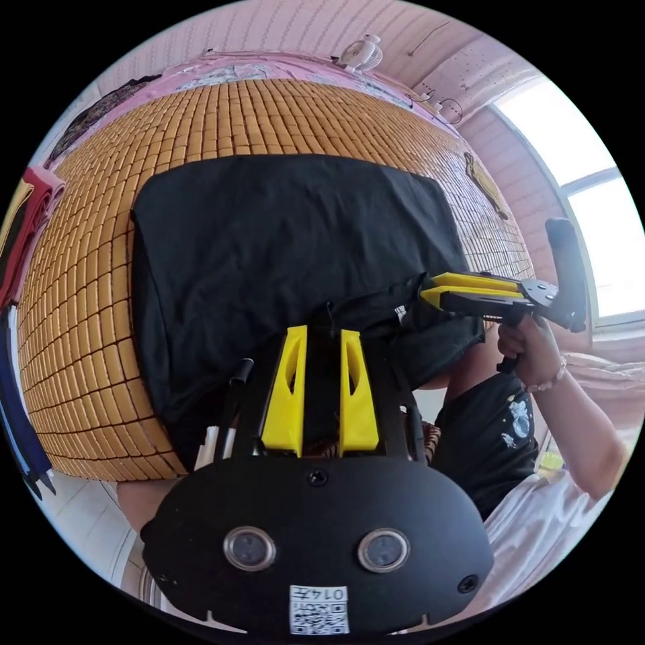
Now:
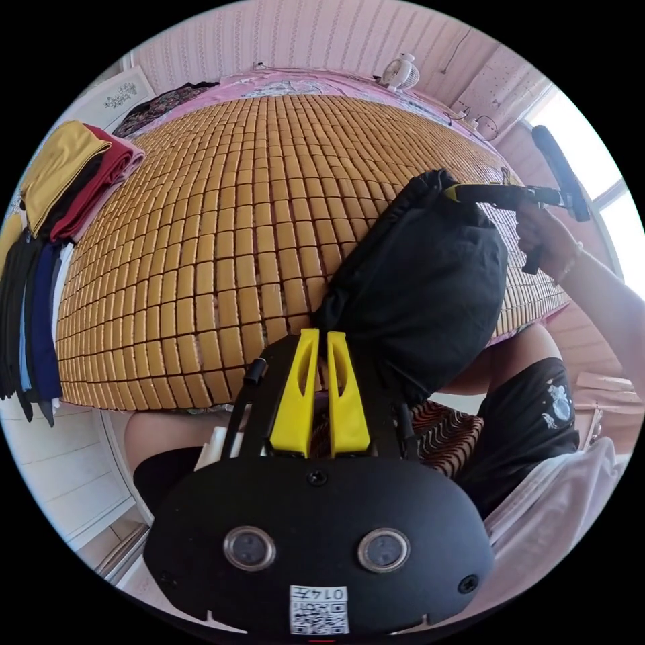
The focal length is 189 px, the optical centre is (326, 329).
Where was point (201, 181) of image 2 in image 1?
[110, 219]
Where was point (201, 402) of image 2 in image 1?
[167, 474]
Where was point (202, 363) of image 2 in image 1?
[155, 444]
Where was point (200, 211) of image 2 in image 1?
[110, 265]
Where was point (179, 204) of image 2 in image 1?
[90, 257]
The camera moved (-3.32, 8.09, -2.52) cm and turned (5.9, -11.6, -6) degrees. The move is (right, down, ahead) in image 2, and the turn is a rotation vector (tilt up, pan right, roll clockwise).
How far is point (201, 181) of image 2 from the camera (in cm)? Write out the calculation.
Match in image 1: (110, 219)
Lens distortion: too large to triangulate
Depth ≈ 20.1 cm
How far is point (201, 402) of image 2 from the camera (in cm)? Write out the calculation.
Match in image 1: (167, 474)
Lens distortion: too large to triangulate
Depth ≈ 17.1 cm
